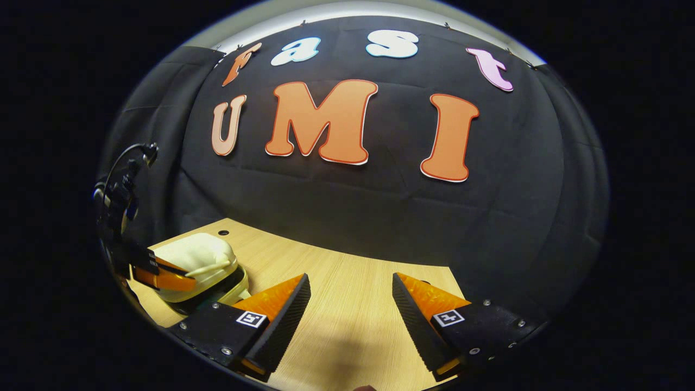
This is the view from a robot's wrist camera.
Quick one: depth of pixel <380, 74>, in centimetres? Depth: 38.9 centimetres.
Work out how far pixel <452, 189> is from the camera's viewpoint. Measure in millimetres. The depth is 457 millimetres.
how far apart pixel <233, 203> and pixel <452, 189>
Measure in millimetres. Best guess: 859 millimetres.
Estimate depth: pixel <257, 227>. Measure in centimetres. It's roughly 68.8 centimetres from the lens.
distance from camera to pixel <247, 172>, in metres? Pixel <247, 172> sits about 0.589 metres away.
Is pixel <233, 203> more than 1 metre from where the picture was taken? no
